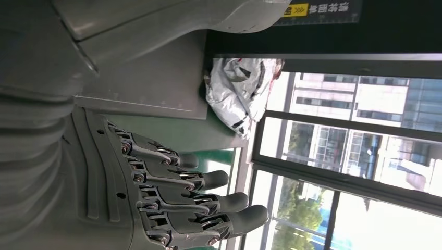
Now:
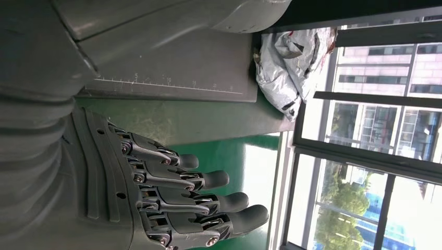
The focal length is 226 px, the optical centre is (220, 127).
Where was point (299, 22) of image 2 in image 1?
[245, 51]
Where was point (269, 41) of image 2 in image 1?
[219, 65]
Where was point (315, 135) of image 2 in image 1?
[273, 152]
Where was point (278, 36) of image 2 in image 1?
[227, 62]
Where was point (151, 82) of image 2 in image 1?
[94, 97]
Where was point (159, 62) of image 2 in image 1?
[104, 79]
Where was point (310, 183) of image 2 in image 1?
[270, 199]
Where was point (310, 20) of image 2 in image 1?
[252, 50]
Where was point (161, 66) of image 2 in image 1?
[106, 83]
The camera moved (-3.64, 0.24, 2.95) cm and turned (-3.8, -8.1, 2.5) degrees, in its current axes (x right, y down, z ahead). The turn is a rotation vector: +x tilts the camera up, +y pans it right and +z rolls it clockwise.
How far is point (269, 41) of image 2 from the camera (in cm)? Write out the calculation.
In image 1: (219, 65)
Lens distortion: small
Without the rotation = (219, 65) rotated by (3.8, 8.1, -2.5) degrees = (248, 47)
Shift in x = 248 - 269 = -21 px
Pixels from centre = 248 - 220 = 28 px
Depth = (focal length × move right - pixels from centre × move ahead) / shift = (226 × (-3.64) - 28 × 2.95) / (-21) = (-822.64 - 82.6) / (-21) = -905.24 / (-21) = 43.1 cm
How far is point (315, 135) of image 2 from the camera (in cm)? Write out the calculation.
In image 1: (273, 152)
Lens distortion: small
Without the rotation = (273, 152) rotated by (3.8, 8.1, -2.5) degrees = (309, 135)
Shift in x = 309 - 315 = -6 px, too small to triangulate
Estimated depth ≈ 234.9 cm
